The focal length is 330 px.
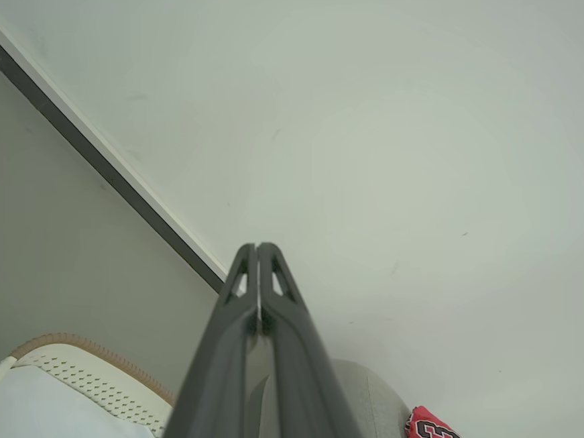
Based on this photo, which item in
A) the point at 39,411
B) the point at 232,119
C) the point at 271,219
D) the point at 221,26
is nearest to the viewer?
the point at 39,411

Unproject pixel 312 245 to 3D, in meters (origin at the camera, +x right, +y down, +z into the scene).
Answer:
(0.048, 0.062, 0.775)

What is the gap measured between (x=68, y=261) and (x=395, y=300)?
0.745 m

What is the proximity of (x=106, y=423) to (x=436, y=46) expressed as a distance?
75.8 centimetres

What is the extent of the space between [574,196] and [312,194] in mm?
512

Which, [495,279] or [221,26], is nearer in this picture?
[221,26]

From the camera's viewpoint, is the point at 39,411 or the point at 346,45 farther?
the point at 346,45

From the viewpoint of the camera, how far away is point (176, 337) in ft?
2.212

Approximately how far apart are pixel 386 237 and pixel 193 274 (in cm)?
47.3

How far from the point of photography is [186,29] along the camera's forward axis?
1.741 feet

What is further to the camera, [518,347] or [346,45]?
[518,347]

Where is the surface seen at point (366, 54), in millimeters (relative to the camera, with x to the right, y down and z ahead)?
(121, -271, 558)

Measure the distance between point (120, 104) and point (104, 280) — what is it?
1.113ft

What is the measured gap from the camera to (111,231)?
638 millimetres

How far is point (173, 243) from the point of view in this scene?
2.525ft

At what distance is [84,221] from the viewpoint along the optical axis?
0.590 m

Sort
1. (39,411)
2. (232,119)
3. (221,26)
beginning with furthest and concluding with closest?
(232,119) → (221,26) → (39,411)

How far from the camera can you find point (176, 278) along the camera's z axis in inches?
29.62

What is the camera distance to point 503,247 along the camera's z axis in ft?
2.514

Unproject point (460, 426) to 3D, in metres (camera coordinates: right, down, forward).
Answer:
(0.587, 0.724, 1.171)

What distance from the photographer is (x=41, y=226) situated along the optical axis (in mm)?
507

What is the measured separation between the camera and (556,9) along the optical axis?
521mm

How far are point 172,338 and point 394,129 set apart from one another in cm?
60.6
